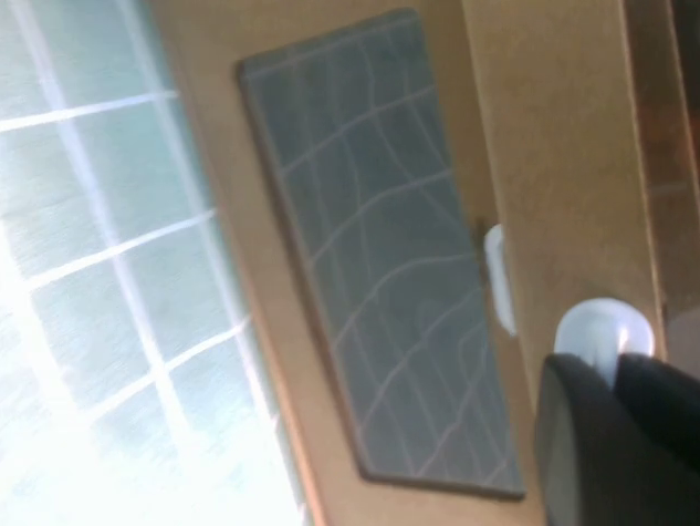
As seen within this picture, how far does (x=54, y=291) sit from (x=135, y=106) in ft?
0.257

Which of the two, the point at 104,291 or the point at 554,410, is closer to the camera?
the point at 554,410

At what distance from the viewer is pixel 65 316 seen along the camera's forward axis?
0.224m

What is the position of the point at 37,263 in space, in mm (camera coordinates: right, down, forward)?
(-102, 0, 217)

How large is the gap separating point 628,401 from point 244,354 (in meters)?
0.212

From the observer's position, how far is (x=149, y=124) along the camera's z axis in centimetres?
26.0

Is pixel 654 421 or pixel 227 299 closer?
pixel 654 421

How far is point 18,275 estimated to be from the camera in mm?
212

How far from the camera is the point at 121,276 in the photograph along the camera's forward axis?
24.2 centimetres

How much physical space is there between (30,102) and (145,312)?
82mm

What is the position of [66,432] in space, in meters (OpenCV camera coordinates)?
(-0.094, 0.056, 0.222)

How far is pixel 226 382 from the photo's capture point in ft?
0.921

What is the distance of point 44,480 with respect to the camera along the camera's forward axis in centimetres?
21.5

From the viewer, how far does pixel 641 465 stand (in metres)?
0.078

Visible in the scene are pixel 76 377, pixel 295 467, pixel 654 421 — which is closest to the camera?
pixel 654 421

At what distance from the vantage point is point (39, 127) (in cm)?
22.3

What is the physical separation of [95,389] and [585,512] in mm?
198

